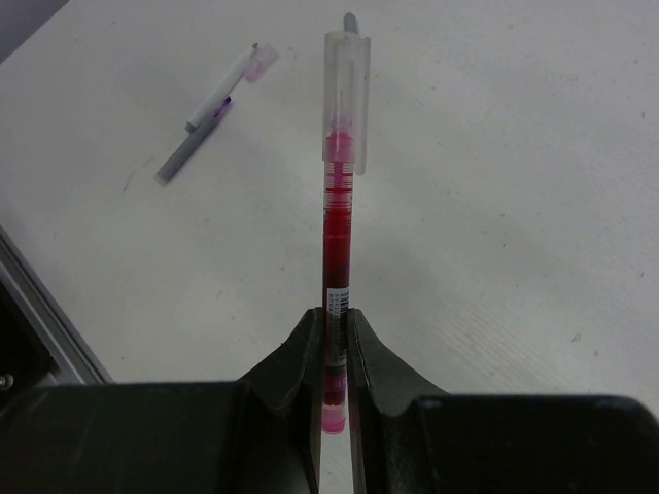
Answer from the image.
Please verify whether the lens is less than 30 cm from the red pen at (337,237). Answer yes or no.
Yes
Checking: how far is the spot at pixel (494,48) from the pale cap at (206,129)? Give it in centimetres. Reply in plain English.
The Euclidean distance from the spot at pixel (494,48) to the pale cap at (206,129) measures 26.9 cm.
Camera-to-pale cap at (206,129) range? Give it in centimetres. Reply in plain English.
From the lens, the pale cap at (206,129) is about 37.7 cm away.
is the camera less than 20 cm away from the spot at pixel (494,48)
Answer yes or no.
No
Let me know the depth of the spot at pixel (588,431). Give it in centimetres. Reply in plain English.
The spot at pixel (588,431) lies at roughly 3.2 cm from the camera.
Give me the depth of the spot at pixel (40,365). Give it in centimetres. Reply in plain English.
The camera is separated from the spot at pixel (40,365) by 33.4 cm.
what depth is the spot at pixel (160,67) at
Give it in centimetres. Reply in plain English.
The camera is separated from the spot at pixel (160,67) by 41.8 cm.
How far from the camera would you say the spot at pixel (340,154) is? Give it in centimetres. Reply in plain English.
The distance between the camera and the spot at pixel (340,154) comes out to 13.2 cm.
